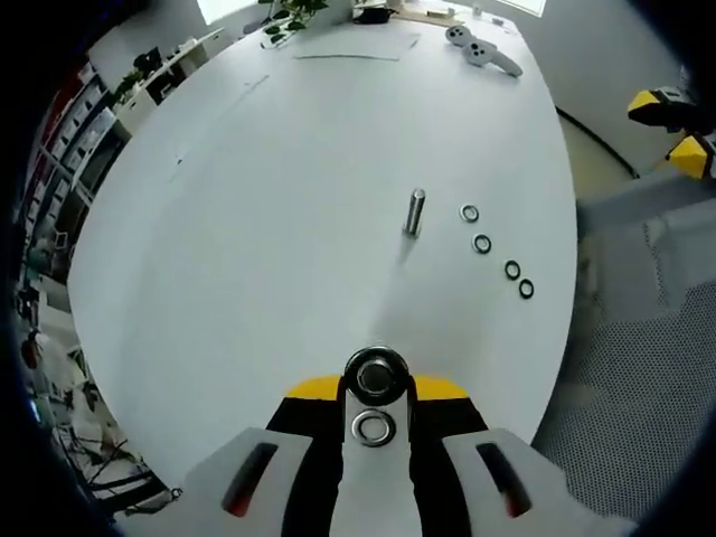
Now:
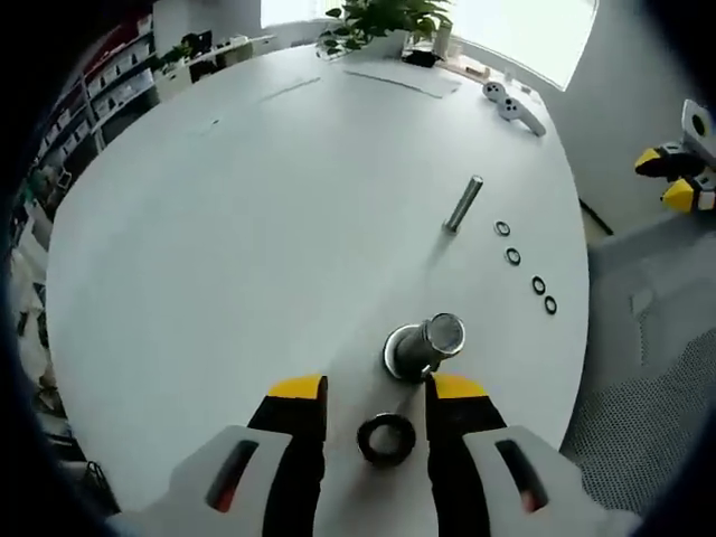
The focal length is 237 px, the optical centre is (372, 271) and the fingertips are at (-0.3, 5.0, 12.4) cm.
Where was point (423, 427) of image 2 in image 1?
[405, 428]
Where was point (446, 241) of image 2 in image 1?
[409, 244]
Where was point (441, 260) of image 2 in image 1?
[406, 264]
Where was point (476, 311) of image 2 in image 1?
[446, 309]
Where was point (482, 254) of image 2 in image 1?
[448, 248]
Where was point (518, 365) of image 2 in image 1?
[491, 356]
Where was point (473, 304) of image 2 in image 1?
[443, 303]
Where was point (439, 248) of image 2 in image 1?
[402, 253]
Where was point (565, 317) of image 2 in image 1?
[543, 299]
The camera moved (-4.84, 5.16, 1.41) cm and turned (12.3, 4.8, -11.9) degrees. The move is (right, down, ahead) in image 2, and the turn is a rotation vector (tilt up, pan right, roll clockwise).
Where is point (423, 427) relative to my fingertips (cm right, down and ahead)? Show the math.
Same point in image 1: (405, 428)
Lens distortion: too large to triangulate
Depth ≈ 12.4 cm
Right of the camera ≈ 3.2 cm
Down from the camera ≈ 9.9 cm
Offset = (right, down, depth) - fingertips = (3.2, 9.9, 12.4) - (-0.3, 5.0, 12.4) = (3.5, 4.9, 0.0) cm
If I closed now, would that point be between the fingertips? no
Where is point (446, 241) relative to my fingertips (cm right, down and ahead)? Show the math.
Same point in image 1: (409, 244)
Lens distortion: small
With the camera's turn undone = (409, 244) rotated by (-12.3, -4.8, 11.9) degrees = (388, 301)
Parallax in y = 301 - 241 = 60 px
Pixels from centre = 301 - 271 = 30 px
Depth = (focal length × move down - pixels from centre × move ahead) / parallax = (237 × 5.16 - 30 × 1.41) / 60 = (1222.92 - 42.3) / 60 = 1180.62 / 60 = 19.7 cm
Right of the camera ≈ 6.4 cm
Down from the camera ≈ -2.6 cm
Offset = (right, down, depth) - fingertips = (6.4, -2.6, 19.7) - (-0.3, 5.0, 12.4) = (6.7, -7.6, 7.3) cm
If I closed now, would that point be between the fingertips? no
